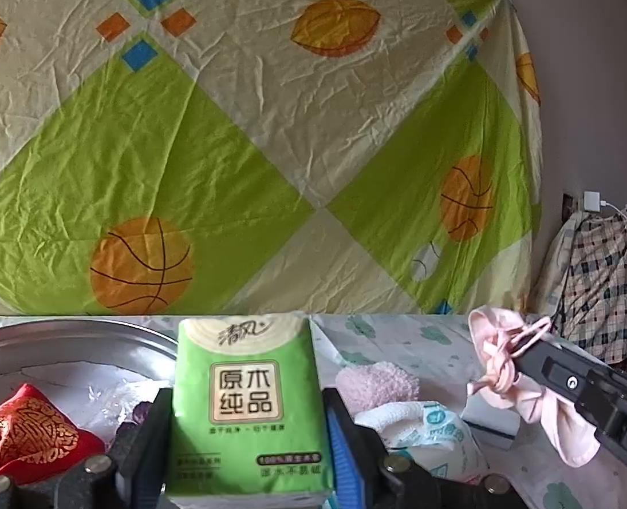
depth of the point at (258,169)
Give it in millimetres.
approximately 456 millimeters

Which lies at the greater depth: the point at (482,320) or the point at (324,68)?
the point at (324,68)

Tell which is farther away: the point at (86,405) or the point at (70,443).
the point at (86,405)

How far from the camera would you say the point at (409,279) is (millimetres)?
approximately 597 millimeters

What distance separates the point at (201,326) from the camera (millimetres)?
approximately 118 millimeters

Let me check the distance from the point at (86,405) to the point at (324,68). Give it in millimetres.
approximately 508 millimeters

Estimate how far the point at (482,320) lies from the point at (258,169) in the physical scene. Give it in millimetres.
approximately 364 millimeters

